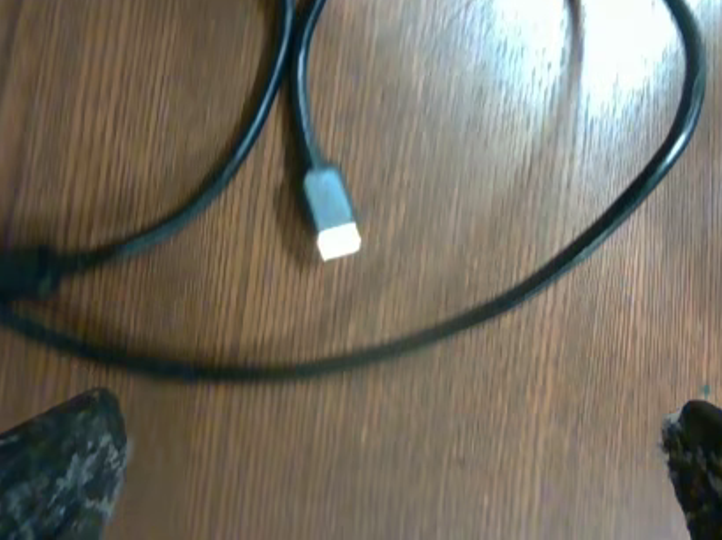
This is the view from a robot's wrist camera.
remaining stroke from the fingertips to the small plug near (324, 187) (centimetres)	9.4
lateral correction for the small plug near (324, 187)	left
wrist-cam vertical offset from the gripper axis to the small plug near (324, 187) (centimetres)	0.4 up
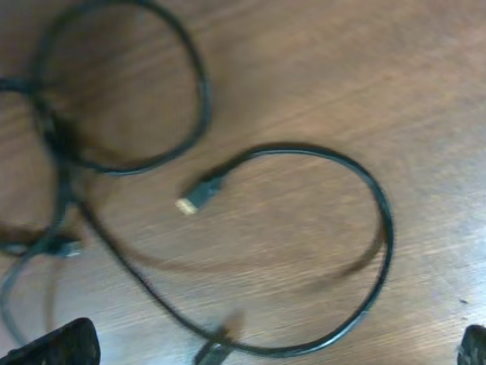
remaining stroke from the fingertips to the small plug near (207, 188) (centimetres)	16.5
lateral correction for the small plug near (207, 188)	left
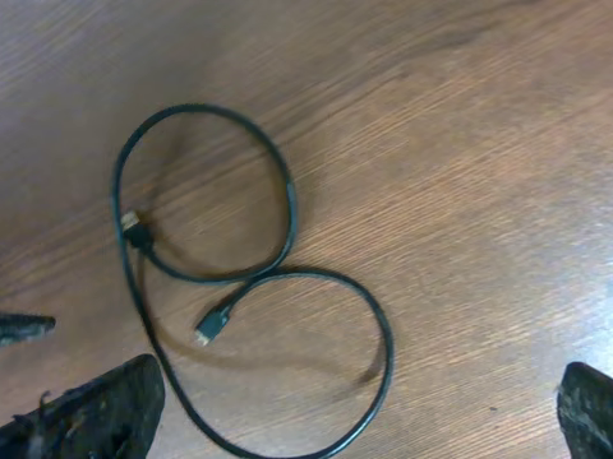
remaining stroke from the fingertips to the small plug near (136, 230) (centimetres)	21.1
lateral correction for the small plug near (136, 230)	left
